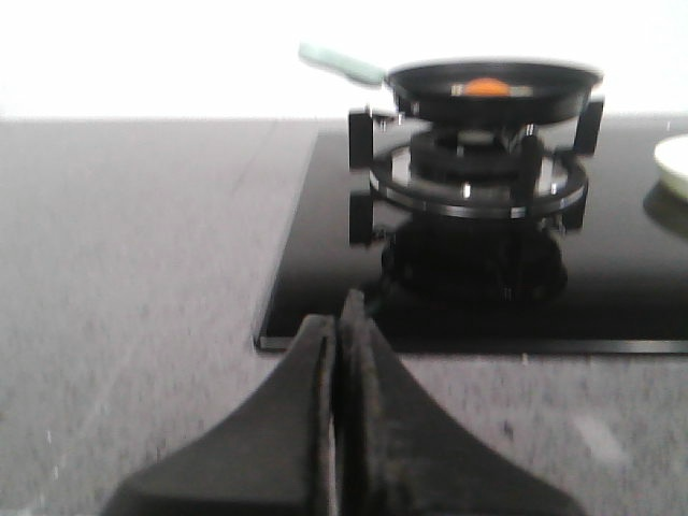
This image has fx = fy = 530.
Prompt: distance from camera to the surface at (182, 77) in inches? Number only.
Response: 27.3

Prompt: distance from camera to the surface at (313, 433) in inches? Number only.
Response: 2.8

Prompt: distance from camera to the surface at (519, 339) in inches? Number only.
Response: 10.0

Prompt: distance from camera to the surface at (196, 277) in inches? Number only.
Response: 12.5

